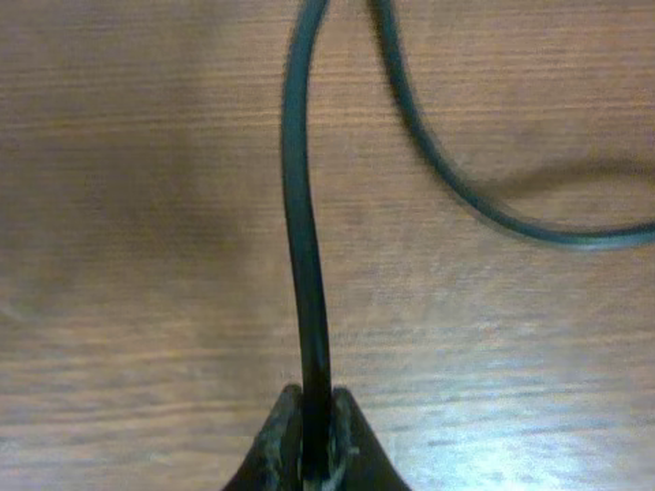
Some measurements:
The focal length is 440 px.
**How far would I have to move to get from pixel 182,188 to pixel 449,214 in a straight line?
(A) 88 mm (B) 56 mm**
A

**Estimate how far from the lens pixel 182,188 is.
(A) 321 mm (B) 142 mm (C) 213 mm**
B

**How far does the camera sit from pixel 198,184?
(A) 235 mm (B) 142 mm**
B

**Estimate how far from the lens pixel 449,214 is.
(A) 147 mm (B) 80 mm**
A

